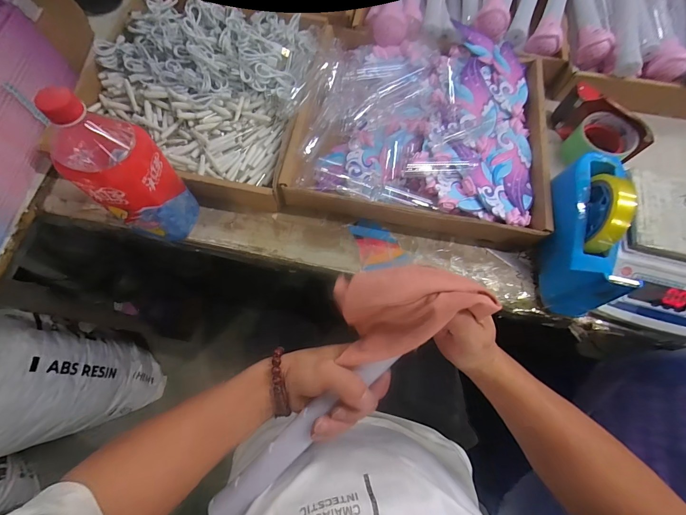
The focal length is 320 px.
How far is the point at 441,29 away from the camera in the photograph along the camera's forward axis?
0.56 m

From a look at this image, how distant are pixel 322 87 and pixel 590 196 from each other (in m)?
0.41

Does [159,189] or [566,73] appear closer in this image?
[159,189]

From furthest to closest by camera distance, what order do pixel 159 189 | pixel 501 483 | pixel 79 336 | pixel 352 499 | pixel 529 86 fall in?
pixel 79 336
pixel 501 483
pixel 529 86
pixel 159 189
pixel 352 499

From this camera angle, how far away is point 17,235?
18.36 inches

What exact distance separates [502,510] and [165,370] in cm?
100.5

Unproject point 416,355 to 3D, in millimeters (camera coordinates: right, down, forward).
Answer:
(114, 151, 493)

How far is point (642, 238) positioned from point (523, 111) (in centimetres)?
25.3

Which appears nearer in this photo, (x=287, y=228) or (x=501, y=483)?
(x=287, y=228)

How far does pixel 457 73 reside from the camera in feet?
1.71

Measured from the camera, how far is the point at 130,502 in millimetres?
253

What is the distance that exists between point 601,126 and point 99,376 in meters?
1.21

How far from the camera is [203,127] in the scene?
0.52 meters

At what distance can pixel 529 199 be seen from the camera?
0.46m

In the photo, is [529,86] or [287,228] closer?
[287,228]

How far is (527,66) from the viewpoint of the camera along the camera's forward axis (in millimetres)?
566

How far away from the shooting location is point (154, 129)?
0.51 metres

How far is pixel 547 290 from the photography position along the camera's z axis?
43.3 centimetres

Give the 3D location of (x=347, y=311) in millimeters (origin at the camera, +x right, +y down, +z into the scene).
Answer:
(5, 52, 309)

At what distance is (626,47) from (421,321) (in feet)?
2.05

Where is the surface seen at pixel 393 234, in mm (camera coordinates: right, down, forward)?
(77, -34, 487)

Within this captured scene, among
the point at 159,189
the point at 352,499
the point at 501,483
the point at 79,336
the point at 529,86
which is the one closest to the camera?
the point at 352,499

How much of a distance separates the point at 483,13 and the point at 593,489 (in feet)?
2.18
